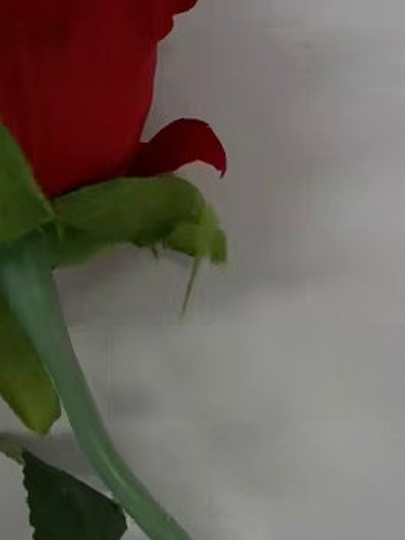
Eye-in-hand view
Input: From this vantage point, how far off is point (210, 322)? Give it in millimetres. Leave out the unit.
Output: 134
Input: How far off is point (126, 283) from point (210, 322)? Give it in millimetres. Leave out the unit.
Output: 21
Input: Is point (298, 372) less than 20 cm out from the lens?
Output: yes
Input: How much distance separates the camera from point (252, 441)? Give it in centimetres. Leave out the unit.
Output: 13.5
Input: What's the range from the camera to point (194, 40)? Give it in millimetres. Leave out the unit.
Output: 130
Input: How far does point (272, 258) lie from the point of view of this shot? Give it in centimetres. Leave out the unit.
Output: 13.2
